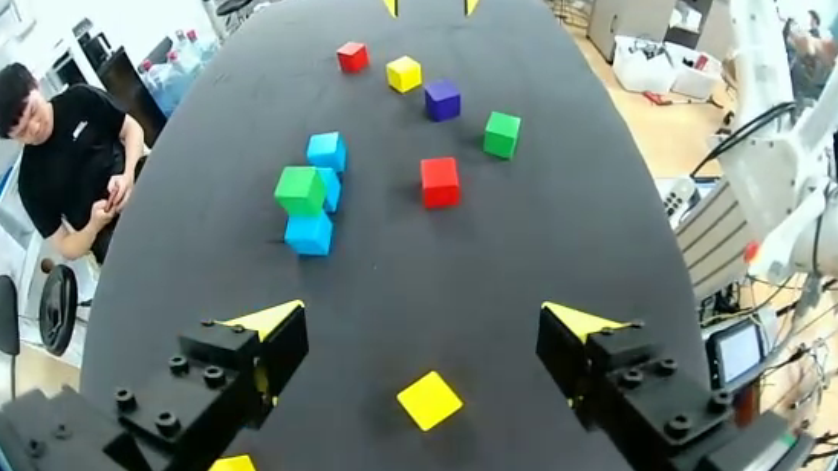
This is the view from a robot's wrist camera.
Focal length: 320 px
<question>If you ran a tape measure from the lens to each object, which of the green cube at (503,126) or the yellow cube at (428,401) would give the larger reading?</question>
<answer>the green cube</answer>
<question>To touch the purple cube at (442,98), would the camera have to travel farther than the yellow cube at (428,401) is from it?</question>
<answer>yes</answer>
